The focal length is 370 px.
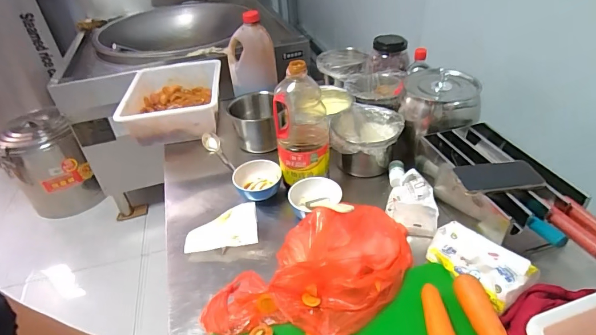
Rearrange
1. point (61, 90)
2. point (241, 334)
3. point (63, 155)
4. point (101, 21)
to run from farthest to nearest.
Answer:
point (101, 21) > point (63, 155) > point (61, 90) > point (241, 334)

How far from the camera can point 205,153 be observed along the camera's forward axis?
0.987m

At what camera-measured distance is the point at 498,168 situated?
65.7 centimetres

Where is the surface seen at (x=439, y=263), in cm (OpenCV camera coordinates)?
(24.2, 16.5, 63.3)

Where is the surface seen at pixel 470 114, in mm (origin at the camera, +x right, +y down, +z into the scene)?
(376, -115, 804)

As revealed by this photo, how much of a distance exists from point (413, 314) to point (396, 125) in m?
0.418

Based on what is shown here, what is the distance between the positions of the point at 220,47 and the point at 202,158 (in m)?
0.758

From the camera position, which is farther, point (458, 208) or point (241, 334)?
point (458, 208)

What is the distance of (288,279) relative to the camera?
60.6 cm

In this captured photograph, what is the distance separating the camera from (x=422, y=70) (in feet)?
2.916

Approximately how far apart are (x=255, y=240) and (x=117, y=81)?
1.101 m

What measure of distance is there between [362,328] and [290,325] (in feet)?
0.361

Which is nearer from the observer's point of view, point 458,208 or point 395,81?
point 458,208

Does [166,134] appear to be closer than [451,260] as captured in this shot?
No

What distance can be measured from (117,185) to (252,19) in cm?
113.6

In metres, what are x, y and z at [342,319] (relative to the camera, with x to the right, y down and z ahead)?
(0.068, 0.229, 0.556)

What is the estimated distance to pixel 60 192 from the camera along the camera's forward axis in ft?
6.259

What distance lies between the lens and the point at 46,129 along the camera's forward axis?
1.742m

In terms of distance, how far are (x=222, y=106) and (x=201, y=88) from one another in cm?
9.0

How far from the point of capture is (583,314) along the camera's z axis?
1.497 ft

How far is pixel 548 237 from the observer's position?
0.580 metres

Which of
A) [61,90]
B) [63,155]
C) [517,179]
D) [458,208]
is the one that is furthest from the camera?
[63,155]

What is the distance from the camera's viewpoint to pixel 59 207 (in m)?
1.875
